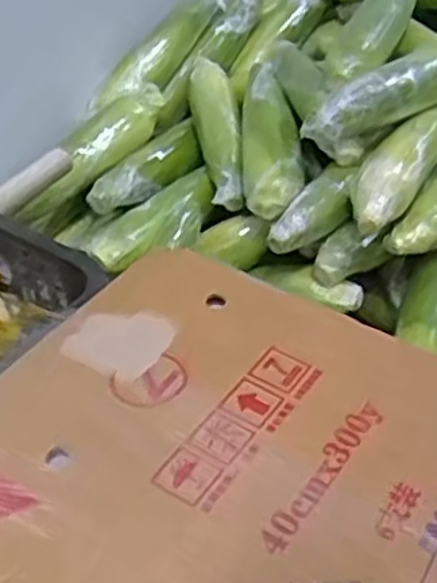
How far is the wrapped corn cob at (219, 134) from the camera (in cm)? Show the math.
Edge pixels: (200, 57), (239, 210)
Actual span: about 17.9 cm
Span in pixels = sqrt((239 - 200)^2 + (210 - 57)^2) = 158 px
Focal length: about 790 px
Depth = focal length * actual span / span in pixels = 790 * 17.9 / 158 = 89.5 cm
